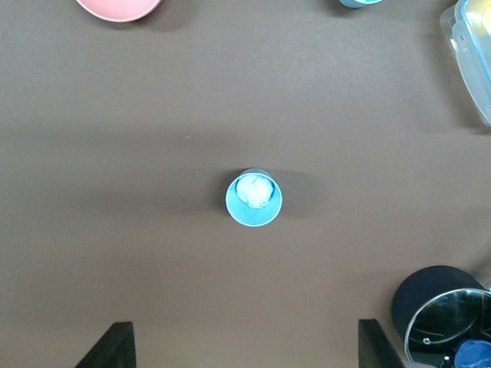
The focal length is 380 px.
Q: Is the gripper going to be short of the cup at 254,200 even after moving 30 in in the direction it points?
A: No.
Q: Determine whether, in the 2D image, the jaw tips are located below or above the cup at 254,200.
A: Below.
